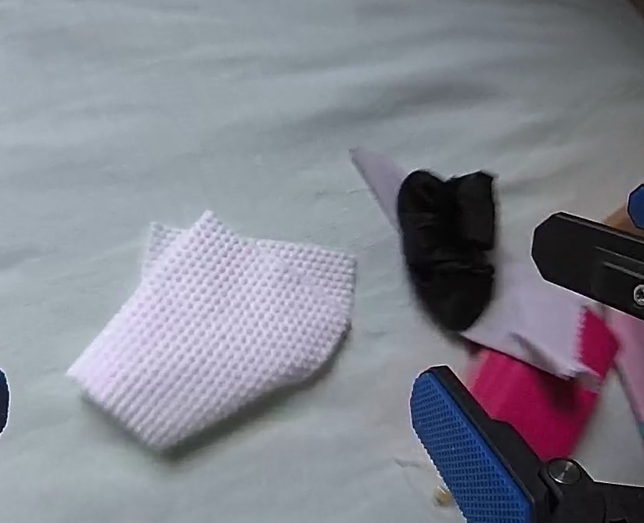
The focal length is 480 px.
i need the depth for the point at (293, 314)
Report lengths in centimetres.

Looks like 20 cm.

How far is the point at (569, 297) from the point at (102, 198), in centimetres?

My estimate is 23 cm.

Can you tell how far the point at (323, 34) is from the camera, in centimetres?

I'd say 29 cm.

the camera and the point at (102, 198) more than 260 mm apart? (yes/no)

No

